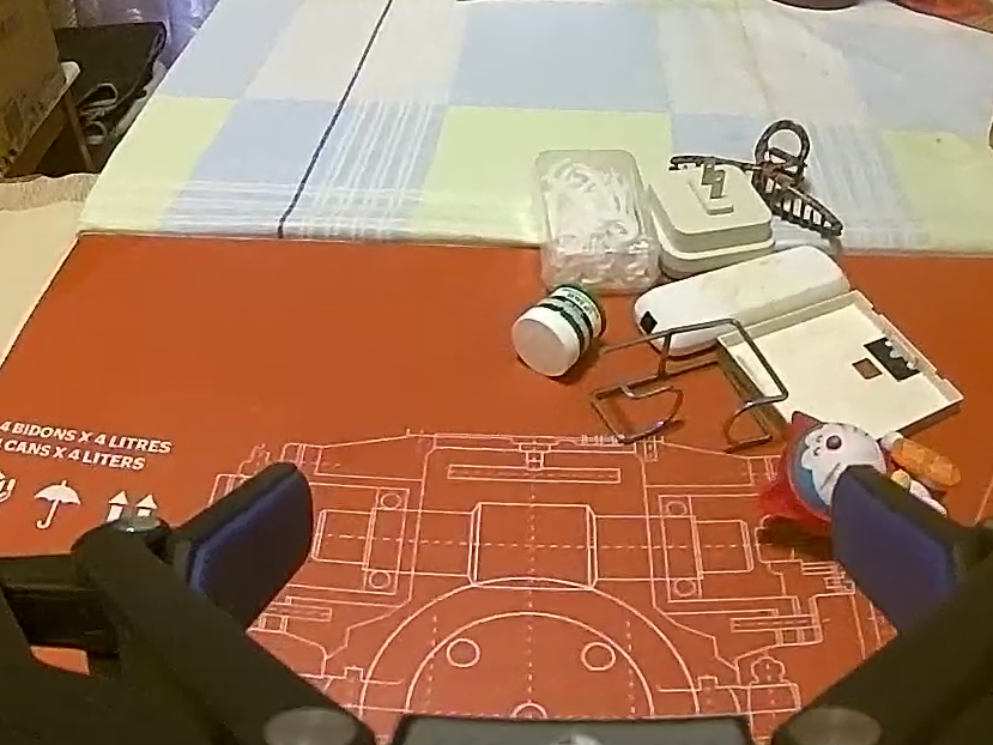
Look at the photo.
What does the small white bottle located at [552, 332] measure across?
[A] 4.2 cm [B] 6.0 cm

A

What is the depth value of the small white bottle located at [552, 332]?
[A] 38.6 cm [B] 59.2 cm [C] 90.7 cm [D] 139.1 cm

A

